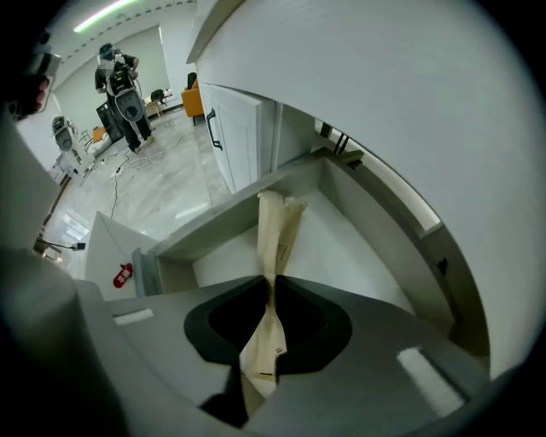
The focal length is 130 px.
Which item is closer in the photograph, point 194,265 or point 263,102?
point 263,102

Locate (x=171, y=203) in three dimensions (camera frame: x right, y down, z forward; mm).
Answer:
(-738, -80, 781)

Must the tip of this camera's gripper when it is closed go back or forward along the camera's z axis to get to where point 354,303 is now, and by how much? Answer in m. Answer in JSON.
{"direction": "back", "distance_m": 0.046}

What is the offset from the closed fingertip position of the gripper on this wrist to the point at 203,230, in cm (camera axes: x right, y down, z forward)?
(-6.4, -3.8, 1.3)

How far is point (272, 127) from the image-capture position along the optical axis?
11.3 cm

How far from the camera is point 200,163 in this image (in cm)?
102.4

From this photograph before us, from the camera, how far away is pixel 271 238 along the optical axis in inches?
4.16

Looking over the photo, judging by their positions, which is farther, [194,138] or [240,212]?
[194,138]

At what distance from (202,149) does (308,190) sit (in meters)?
1.42

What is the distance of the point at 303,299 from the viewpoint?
74 millimetres

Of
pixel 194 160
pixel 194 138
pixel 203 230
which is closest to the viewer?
pixel 203 230

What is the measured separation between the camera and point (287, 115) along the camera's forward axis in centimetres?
10.3

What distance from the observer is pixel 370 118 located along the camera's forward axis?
3.5cm

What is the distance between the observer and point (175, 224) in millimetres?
699

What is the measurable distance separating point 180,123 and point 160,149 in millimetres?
948

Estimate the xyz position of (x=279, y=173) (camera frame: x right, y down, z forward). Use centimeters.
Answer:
(0.6, -4.3, 13.1)

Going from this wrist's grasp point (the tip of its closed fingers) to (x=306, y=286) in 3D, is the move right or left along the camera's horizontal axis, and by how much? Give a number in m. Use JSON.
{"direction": "right", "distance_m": 0.032}

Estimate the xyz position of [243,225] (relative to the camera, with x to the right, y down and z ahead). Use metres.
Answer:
(-0.035, 0.013, 0.145)

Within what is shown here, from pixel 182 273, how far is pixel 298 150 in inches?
7.83

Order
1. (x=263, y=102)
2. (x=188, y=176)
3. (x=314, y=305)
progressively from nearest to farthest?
1. (x=314, y=305)
2. (x=263, y=102)
3. (x=188, y=176)

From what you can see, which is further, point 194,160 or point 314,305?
point 194,160

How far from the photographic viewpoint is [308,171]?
13.5 cm

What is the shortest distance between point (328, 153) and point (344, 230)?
9.0 centimetres

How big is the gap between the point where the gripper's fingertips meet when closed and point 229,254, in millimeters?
59

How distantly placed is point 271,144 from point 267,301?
0.503ft

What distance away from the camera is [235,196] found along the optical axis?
0.408 ft

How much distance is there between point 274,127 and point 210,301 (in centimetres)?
15.0
